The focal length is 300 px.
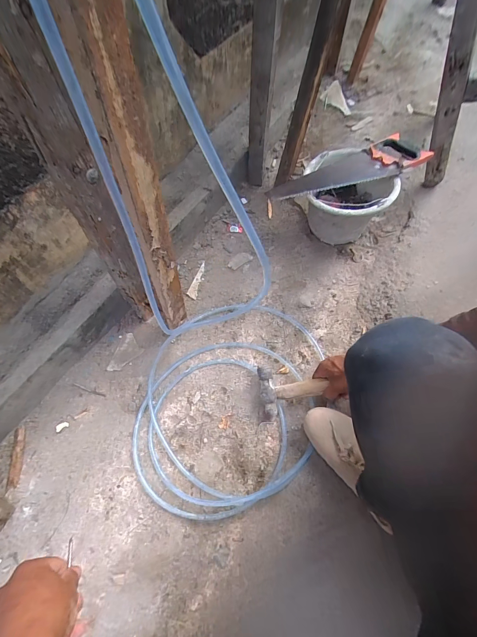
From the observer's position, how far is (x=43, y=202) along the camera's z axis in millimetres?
555

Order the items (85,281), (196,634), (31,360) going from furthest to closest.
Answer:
(85,281)
(31,360)
(196,634)

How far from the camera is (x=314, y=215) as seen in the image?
2.783 feet

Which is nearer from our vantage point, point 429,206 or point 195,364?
point 195,364

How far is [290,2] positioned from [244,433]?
1.263 meters

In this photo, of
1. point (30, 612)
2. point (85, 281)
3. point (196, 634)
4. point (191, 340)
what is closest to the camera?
point (30, 612)

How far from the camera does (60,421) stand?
2.182 ft

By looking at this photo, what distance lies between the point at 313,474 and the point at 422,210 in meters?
0.856

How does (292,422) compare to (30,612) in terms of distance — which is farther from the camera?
(292,422)

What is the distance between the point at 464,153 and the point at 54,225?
1.343 meters

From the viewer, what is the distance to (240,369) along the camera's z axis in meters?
0.736

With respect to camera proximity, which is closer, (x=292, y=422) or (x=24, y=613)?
(x=24, y=613)

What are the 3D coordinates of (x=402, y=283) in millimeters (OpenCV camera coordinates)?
(434, -93, 806)

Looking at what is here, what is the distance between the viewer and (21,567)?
0.940 ft

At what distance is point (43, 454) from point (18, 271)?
374 mm

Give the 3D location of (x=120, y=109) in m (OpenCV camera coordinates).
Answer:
(-0.118, -0.210, 0.306)

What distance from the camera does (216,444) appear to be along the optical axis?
0.658 meters

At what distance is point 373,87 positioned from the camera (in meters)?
1.372

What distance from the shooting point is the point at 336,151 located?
34.73 inches

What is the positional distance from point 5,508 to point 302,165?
124.6 centimetres

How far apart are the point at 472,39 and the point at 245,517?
1201mm

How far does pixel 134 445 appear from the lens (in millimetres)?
640

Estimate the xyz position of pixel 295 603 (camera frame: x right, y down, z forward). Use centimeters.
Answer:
(9.8, 48.7, 52.1)
